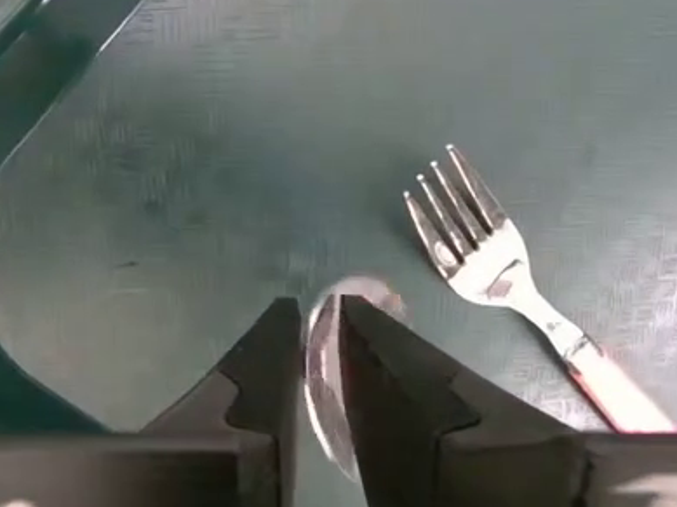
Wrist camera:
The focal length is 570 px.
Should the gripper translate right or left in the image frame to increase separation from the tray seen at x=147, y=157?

right

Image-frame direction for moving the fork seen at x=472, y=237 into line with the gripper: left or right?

left

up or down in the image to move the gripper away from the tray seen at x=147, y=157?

down

